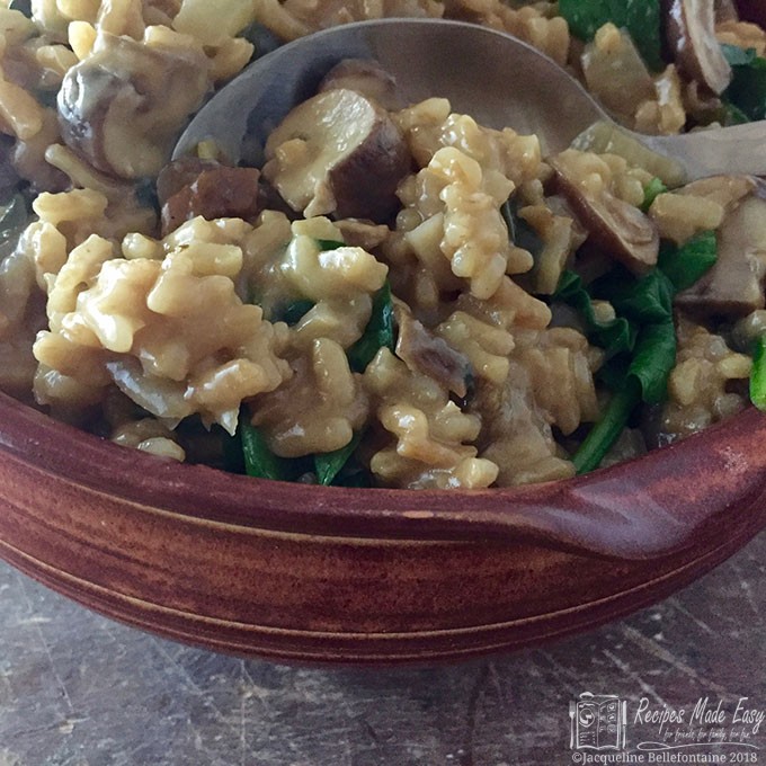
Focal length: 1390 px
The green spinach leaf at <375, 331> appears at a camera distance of 11 inches.
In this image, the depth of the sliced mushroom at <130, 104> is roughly 11 inches.
